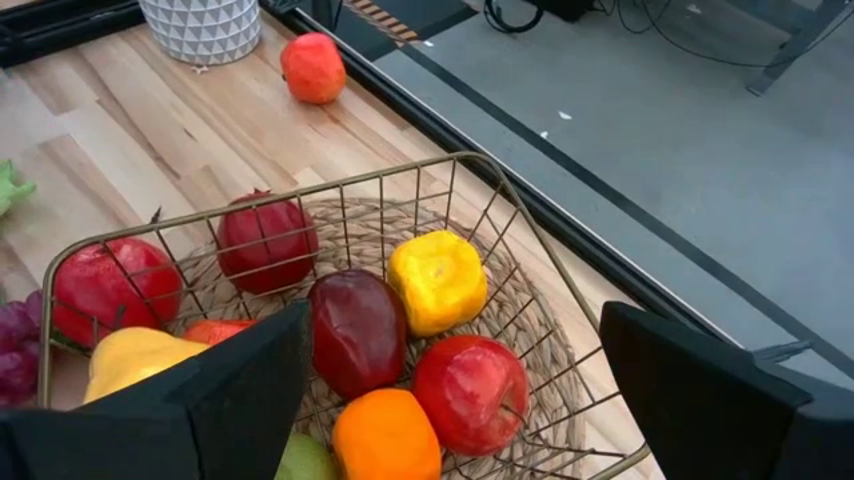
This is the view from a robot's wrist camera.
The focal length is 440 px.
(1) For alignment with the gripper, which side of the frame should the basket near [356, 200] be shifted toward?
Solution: right
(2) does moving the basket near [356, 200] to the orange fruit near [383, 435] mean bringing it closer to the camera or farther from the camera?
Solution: closer
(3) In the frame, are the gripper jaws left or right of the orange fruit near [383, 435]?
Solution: right
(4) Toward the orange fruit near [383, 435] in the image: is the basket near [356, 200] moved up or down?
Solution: down
